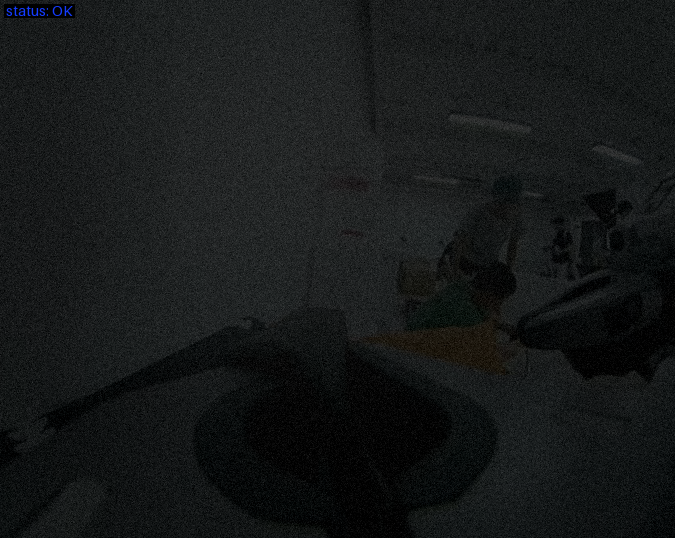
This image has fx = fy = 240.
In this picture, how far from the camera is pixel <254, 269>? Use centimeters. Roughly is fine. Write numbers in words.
fifty-three centimetres
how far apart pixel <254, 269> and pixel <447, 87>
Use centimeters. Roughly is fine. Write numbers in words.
three hundred six centimetres
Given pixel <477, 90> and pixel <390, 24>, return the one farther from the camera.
pixel <477, 90>
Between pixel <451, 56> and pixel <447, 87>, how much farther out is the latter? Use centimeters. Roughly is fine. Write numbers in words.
sixty-three centimetres
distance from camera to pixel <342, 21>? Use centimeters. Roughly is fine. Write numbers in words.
ninety centimetres
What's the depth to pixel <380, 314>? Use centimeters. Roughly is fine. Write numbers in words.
one hundred ninety-nine centimetres
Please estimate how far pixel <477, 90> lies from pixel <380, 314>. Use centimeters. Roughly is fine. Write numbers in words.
two hundred seventy-seven centimetres
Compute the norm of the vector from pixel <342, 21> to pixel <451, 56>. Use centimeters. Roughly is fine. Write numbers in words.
one hundred thirty-three centimetres
